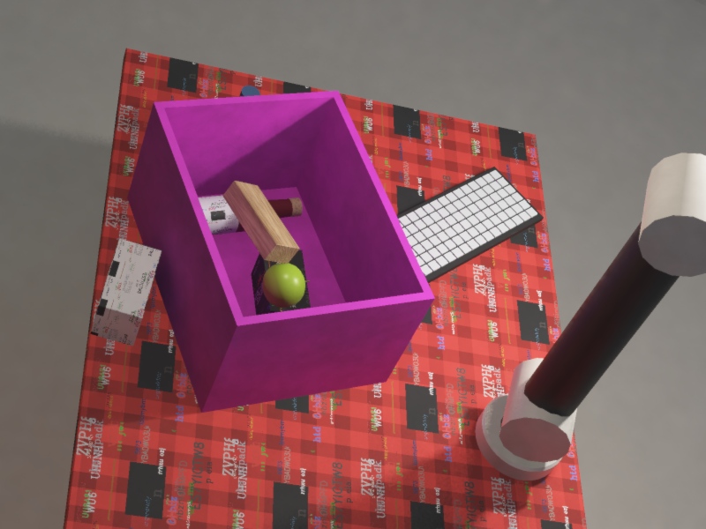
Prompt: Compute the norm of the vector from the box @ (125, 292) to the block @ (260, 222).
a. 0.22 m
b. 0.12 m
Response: a

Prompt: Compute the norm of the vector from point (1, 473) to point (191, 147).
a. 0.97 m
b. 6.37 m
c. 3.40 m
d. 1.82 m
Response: a

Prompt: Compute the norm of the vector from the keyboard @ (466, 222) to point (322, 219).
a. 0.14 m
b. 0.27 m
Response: b

